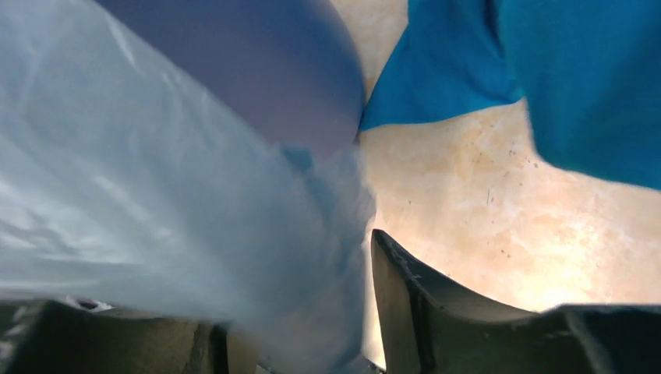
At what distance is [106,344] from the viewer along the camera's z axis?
0.132ft

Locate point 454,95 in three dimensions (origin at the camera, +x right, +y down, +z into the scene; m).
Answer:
(0.104, -0.079, 0.283)

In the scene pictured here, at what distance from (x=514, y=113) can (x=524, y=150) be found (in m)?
0.032

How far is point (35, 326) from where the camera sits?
0.104ft

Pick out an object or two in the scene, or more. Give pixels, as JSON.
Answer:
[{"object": "bin wall", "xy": [258, 70]}]

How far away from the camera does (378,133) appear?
1.066 feet

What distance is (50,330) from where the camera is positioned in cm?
3.2

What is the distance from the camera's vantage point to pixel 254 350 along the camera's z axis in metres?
0.105

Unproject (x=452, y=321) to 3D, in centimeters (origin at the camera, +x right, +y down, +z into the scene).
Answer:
(2.0, 2.1, 5.4)

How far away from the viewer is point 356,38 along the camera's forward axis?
33.8 centimetres

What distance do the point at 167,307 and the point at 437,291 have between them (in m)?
0.061

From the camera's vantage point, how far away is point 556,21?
7.59 inches

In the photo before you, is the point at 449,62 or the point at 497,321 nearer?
the point at 497,321

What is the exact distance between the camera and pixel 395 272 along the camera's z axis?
9.6cm

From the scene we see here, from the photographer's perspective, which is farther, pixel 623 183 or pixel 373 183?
pixel 373 183

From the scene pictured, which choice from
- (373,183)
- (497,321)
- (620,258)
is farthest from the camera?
(373,183)

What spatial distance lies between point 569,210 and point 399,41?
0.202 metres

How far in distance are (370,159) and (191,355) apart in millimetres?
283
